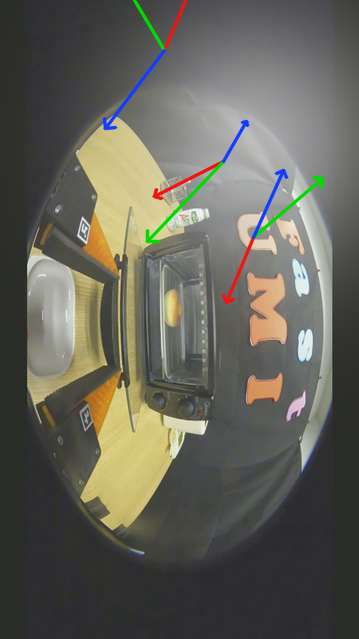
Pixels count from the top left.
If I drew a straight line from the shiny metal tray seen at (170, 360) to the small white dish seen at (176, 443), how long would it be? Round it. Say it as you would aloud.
Forty-five centimetres.
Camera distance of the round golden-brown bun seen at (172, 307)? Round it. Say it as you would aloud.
Thirty-four centimetres.
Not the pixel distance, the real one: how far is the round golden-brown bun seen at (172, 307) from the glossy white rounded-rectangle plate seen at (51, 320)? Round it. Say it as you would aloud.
Twenty-six centimetres.
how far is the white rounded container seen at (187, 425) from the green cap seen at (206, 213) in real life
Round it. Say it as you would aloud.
Seventy-one centimetres.
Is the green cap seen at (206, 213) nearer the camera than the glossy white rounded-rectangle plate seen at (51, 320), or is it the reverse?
The glossy white rounded-rectangle plate.
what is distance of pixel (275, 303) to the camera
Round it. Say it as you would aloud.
Sixty-five centimetres.
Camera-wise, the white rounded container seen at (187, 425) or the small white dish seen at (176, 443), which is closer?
The white rounded container.
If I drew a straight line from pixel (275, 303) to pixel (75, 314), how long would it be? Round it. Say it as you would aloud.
Eighty-nine centimetres.
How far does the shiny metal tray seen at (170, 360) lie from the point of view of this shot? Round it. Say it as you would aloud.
Thirty-six centimetres.
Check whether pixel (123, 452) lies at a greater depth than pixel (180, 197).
No.
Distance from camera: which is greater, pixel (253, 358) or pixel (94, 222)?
Pixel (253, 358).
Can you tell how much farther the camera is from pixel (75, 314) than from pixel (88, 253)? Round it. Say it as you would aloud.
Eleven centimetres.
